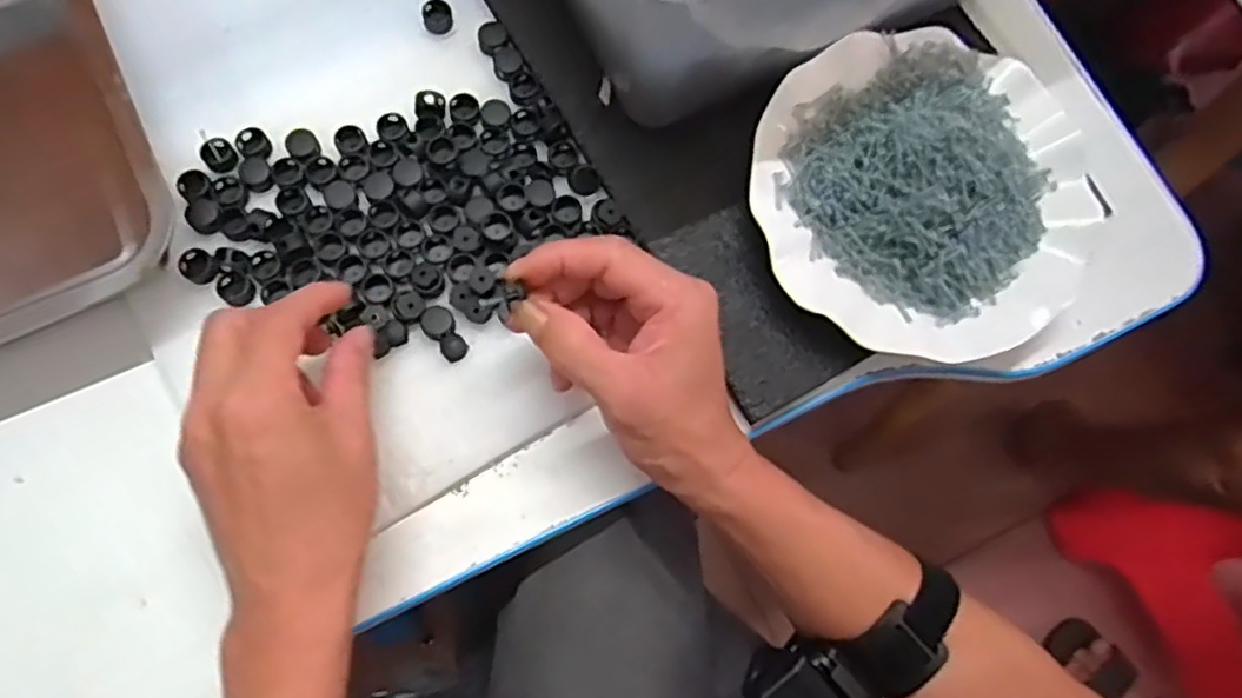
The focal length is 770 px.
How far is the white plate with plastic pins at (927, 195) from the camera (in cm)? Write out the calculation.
Edge pixels: (748, 199), (1102, 202)
Physical span: about 18.8 cm
Span in the image = sqrt((1102 - 748)^2 + (202 - 199)^2) = 354 px
Depth = focal length * physical span / span in the image = 770 * 18.8 / 354 = 40.9 cm
